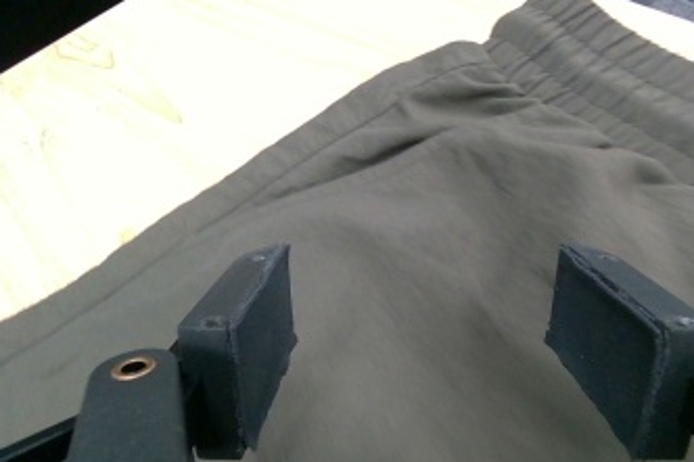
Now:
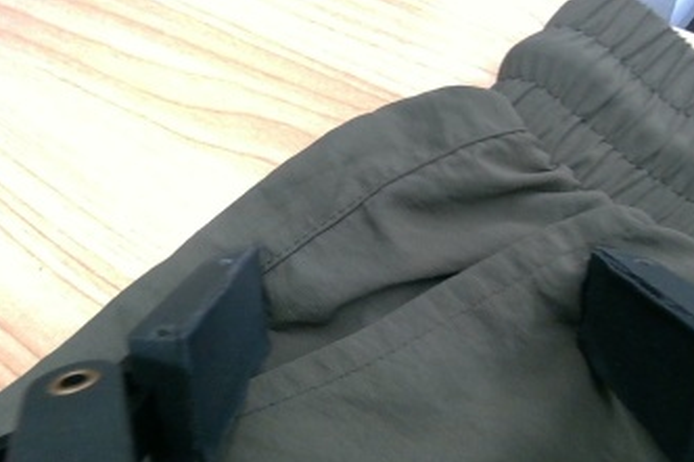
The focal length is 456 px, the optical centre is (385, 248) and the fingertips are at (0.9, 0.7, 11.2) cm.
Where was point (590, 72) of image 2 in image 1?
[535, 30]
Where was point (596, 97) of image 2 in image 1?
[539, 44]
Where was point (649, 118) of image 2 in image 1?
[572, 56]
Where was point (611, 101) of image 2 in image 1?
[549, 47]
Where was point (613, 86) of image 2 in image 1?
[550, 38]
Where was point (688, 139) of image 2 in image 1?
[598, 68]
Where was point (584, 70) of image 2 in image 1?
[531, 29]
